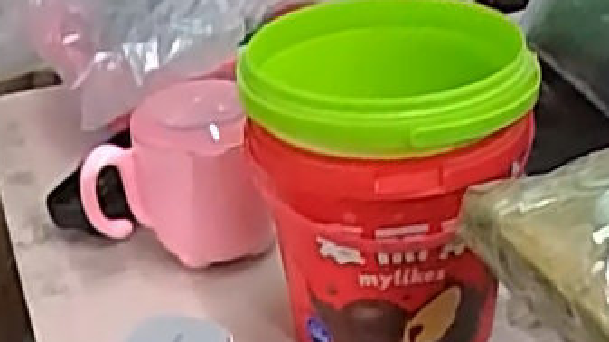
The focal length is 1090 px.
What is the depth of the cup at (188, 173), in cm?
62.0
